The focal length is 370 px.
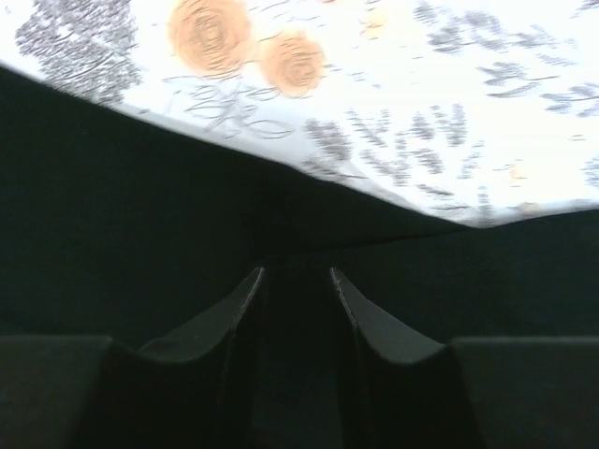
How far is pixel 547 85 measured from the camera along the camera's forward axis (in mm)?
171

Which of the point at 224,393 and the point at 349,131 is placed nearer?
the point at 224,393

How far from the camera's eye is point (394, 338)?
80 mm

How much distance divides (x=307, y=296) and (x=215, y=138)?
0.09 metres

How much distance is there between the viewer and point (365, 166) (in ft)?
0.58

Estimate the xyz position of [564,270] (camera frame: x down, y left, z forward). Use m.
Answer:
(0.021, -0.130, 0.178)

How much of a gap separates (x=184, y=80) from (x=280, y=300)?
11.4 cm

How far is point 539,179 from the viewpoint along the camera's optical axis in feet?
0.58

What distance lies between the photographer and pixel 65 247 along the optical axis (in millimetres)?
179

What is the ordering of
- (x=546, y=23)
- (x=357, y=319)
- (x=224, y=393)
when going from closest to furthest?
(x=224, y=393) < (x=357, y=319) < (x=546, y=23)

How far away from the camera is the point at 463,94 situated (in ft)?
0.56

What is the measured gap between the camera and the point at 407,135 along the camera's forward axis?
0.17 meters

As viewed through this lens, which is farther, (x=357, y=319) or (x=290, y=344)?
(x=290, y=344)

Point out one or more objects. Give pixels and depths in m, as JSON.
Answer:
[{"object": "black cloth", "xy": [297, 271], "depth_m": 0.178}]

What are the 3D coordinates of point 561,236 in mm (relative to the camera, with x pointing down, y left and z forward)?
(4, -126, 175)

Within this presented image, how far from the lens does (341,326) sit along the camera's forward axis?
0.338 feet

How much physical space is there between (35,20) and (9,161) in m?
0.07

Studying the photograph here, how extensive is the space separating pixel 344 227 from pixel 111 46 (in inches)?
5.39
